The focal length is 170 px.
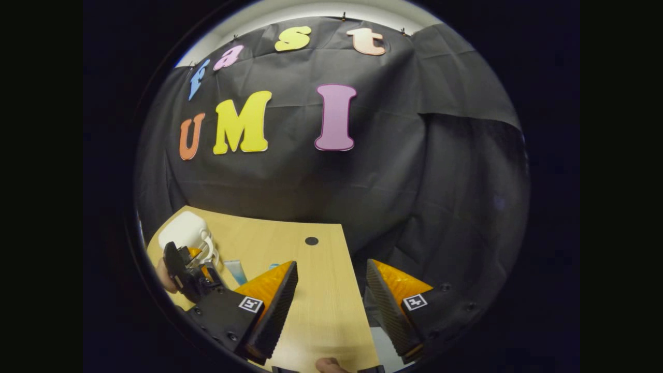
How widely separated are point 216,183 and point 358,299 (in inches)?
33.87

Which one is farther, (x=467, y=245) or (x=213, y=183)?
(x=213, y=183)

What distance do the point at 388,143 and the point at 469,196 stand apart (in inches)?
18.02

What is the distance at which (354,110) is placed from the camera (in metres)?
0.609

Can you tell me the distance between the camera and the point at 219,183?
743 millimetres

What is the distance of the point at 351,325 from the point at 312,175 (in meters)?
0.647

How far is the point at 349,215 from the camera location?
2.719ft

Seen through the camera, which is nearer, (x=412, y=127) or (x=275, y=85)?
(x=275, y=85)

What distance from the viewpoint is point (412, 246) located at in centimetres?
87.5

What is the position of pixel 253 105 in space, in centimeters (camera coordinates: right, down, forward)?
(-32.6, -48.0, 58.2)

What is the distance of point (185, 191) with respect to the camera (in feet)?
2.479

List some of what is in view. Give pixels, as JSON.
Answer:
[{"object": "suitcase", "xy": [183, 233]}]

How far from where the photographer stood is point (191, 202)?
0.783m

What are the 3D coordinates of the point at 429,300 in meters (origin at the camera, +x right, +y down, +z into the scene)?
(0.056, 0.061, 0.065)

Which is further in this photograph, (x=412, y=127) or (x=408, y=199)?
(x=408, y=199)

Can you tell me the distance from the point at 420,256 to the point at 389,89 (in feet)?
3.284

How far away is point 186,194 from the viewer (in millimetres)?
760

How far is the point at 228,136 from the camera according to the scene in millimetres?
635
